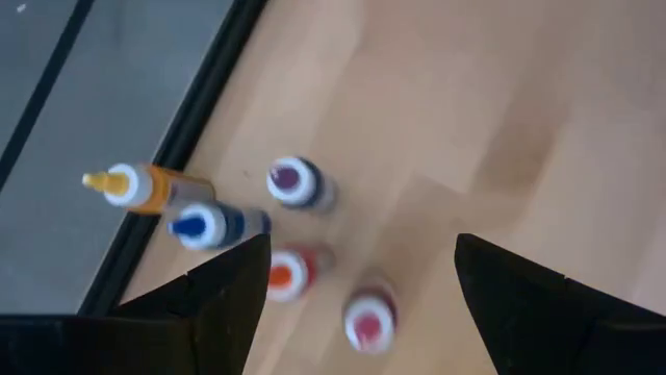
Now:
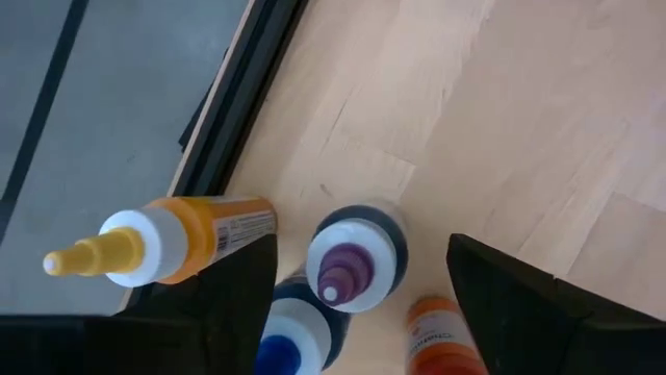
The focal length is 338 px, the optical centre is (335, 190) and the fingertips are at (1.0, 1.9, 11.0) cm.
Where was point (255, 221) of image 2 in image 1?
[197, 187]
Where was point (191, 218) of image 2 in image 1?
[157, 176]
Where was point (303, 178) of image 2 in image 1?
[233, 166]
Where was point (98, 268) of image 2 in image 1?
[106, 188]
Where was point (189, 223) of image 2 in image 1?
[155, 178]
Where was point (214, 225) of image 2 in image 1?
[170, 181]
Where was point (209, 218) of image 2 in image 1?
[167, 177]
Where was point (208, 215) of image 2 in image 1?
[167, 176]
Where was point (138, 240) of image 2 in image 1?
[127, 180]
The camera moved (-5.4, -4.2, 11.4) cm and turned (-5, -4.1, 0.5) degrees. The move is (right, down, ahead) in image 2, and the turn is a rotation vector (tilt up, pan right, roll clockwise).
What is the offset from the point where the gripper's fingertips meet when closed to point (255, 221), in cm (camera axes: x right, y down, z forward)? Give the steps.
Match in image 1: (197, 187)
Lens distortion: small
With the camera's turn undone = (197, 187) rotated by (5, 4.1, -0.5) degrees = (224, 159)
Disparity in y = 159 − 221 = -62 px
Pixels from centre = 159 − 190 = -31 px
Depth = (focal length × move down − pixels from centre × move ahead) / disparity = (338 × (-4.2) − (-31) × 11.4) / (-62) = (-1419.6 − (-353.4)) / (-62) = -1066.2 / (-62) = 17.2 cm
Right of the camera = (x − centre x) × depth / focal length = (255 − 335) × 17.2 / 338 = -4.1 cm
Down from the camera = (y − centre y) × depth / focal length = (221 − 190) × 17.2 / 338 = 1.6 cm
Offset = (right, down, depth) − fingertips = (-4.1, 1.6, 17.2) − (1.0, 1.9, 11.0) = (-5.1, -0.3, 6.2) cm
Is that point where the fingertips would close? no
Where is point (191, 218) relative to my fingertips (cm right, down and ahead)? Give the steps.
Match in image 1: (157, 176)
Lens distortion: small
With the camera's turn undone = (157, 176) rotated by (5, 4.1, -0.5) degrees = (185, 149)
Disparity in y = 149 − 218 = -69 px
Pixels from centre = 149 − 190 = -41 px
Depth = (focal length × move down − pixels from centre × move ahead) / disparity = (338 × (-4.2) − (-41) × 11.4) / (-69) = (-1419.6 − (-467.4)) / (-69) = -952.2 / (-69) = 13.8 cm
Right of the camera = (x − centre x) × depth / focal length = (191 − 335) × 13.8 / 338 = -5.9 cm
Down from the camera = (y − centre y) × depth / focal length = (218 − 190) × 13.8 / 338 = 1.1 cm
Offset = (right, down, depth) − fingertips = (-5.9, 1.1, 13.8) − (1.0, 1.9, 11.0) = (-6.9, -0.8, 2.8) cm
Is that point where the fingertips would close? no
